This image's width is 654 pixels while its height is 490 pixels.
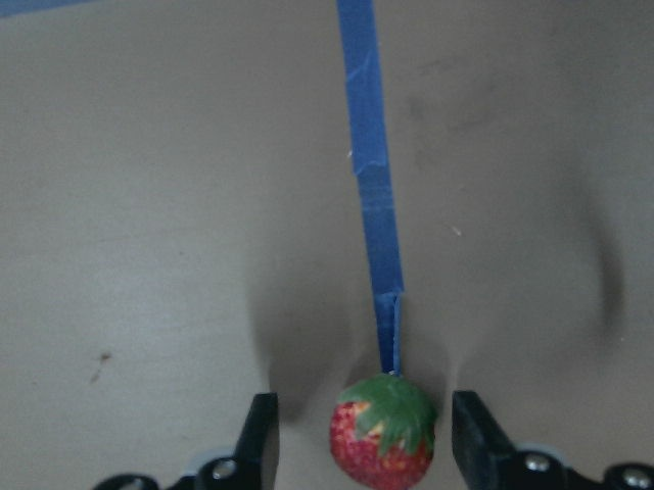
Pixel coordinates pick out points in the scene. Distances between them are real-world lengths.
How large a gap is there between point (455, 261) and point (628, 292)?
5.7cm

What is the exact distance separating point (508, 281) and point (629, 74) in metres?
0.070

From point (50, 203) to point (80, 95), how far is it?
34mm

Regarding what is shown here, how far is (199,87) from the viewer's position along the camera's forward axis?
13.7 centimetres

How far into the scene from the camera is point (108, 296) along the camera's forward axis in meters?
0.149

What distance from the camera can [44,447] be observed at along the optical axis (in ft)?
0.520

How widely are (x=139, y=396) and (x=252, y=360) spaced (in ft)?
0.130

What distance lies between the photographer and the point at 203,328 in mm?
151

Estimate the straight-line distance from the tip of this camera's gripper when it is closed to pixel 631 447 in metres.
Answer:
0.091

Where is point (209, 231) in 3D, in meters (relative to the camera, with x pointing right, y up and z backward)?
(-0.036, 0.005, -0.145)

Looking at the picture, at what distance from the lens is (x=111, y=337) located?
0.496 ft

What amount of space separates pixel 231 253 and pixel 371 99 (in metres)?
0.062

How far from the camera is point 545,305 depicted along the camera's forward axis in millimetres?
151

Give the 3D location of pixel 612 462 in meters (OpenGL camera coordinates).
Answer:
(0.097, -0.074, -0.161)

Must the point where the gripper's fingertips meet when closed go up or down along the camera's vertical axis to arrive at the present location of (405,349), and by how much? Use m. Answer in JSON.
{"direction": "up", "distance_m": 0.024}

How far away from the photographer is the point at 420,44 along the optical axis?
0.135 metres

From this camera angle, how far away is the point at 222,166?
0.141 meters

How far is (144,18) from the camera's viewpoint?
0.133 m

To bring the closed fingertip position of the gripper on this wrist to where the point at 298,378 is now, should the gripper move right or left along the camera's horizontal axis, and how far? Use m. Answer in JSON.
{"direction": "left", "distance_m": 0.022}

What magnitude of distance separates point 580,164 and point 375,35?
0.072 m

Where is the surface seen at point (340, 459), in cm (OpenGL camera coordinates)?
(0.4, -6.2, -13.8)

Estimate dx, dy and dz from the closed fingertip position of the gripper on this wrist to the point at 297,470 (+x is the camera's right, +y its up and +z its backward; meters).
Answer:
(-0.023, -0.018, -0.001)
